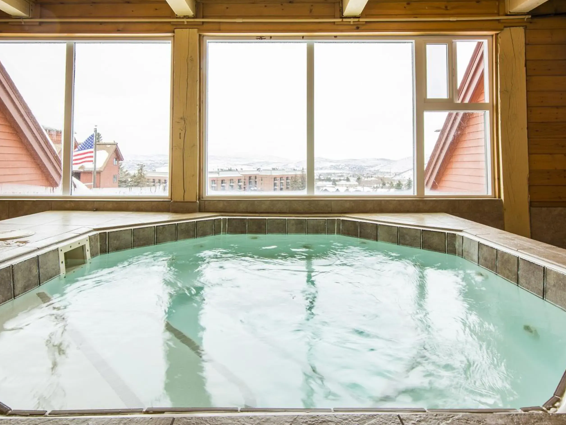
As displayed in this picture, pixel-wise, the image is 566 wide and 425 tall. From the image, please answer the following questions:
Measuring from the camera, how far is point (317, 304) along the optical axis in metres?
1.93

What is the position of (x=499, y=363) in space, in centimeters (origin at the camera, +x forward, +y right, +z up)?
(134, 80, -56)

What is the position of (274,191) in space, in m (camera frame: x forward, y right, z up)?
(4.47, -0.11, 0.25)

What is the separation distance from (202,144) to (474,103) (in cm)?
327

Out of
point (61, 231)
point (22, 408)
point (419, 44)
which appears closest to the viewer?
point (22, 408)

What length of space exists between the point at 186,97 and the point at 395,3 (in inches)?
103

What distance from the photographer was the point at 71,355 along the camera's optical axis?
134cm

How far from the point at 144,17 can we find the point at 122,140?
1455 millimetres

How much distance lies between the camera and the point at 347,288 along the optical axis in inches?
87.0

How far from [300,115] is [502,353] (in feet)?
11.8

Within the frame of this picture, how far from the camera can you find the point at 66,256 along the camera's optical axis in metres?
2.52

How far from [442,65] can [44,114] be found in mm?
4870

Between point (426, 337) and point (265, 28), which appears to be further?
point (265, 28)

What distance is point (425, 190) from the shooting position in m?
4.37

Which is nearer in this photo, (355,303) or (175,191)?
(355,303)

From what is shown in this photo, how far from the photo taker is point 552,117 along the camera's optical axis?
13.6 ft

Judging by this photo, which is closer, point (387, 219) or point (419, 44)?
point (387, 219)

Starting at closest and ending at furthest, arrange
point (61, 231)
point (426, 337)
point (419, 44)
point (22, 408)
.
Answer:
point (22, 408), point (426, 337), point (61, 231), point (419, 44)

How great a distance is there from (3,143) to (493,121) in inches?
233

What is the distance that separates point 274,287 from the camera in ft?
7.35

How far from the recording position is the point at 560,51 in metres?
4.13

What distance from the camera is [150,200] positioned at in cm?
429

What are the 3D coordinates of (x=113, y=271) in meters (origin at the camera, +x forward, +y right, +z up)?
(2.55, -1.20, -0.41)
